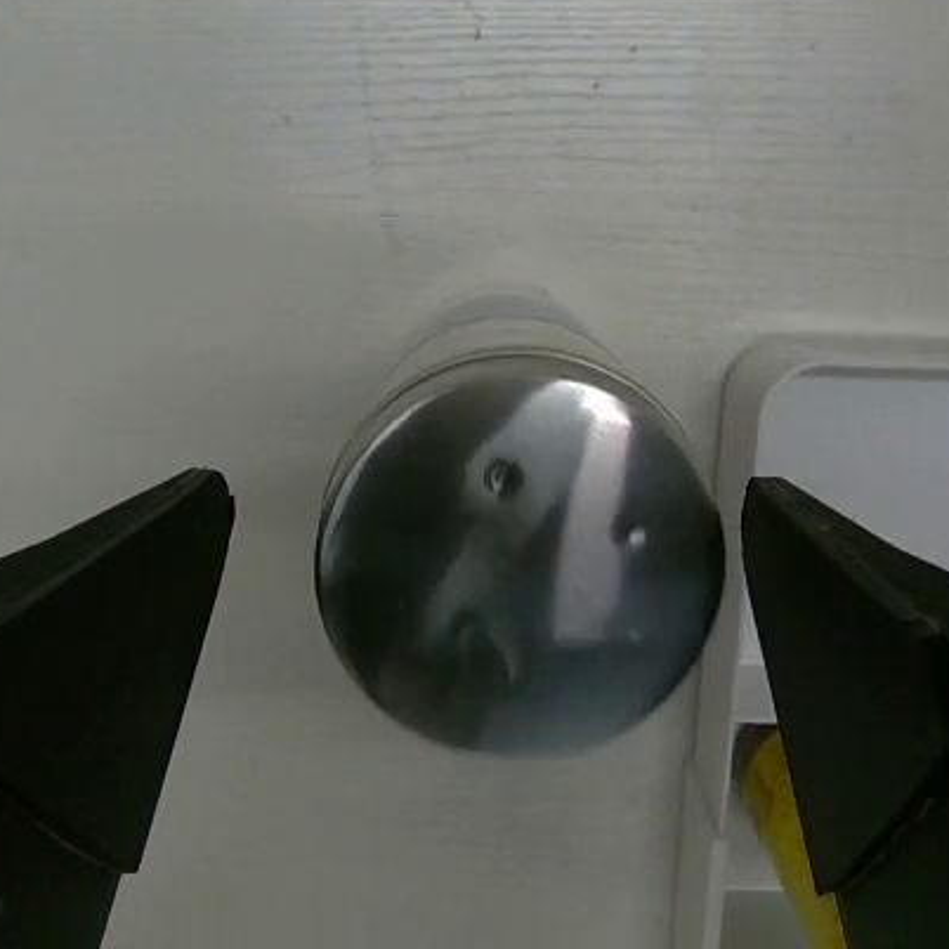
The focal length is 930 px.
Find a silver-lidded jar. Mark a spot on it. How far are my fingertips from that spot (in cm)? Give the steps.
Where the fingertips would meet: pixel (479, 496), depth ≈ 14.9 cm
Silver-lidded jar: pixel (522, 560), depth ≈ 12.4 cm
Forward = object depth - fingertip depth = 12.4 - 14.9 = -2.5 cm
Right of the fingertips ≈ 0.7 cm
Down from the fingertips ≈ 0.6 cm
Straight-line distance = √(forward² + right² + down²) = √((-2.5)² + 0.7² + 0.6²) = 2.7 cm
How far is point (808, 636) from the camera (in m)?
0.115
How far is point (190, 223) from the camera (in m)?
0.262
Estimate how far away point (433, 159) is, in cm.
26.0
